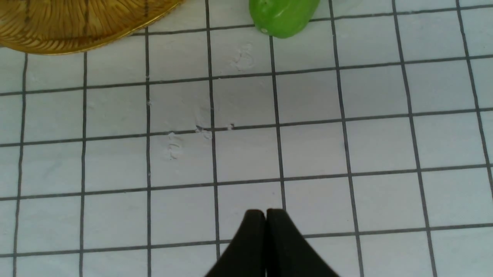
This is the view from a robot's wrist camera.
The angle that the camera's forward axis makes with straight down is 11°.
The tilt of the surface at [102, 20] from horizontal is 4°.
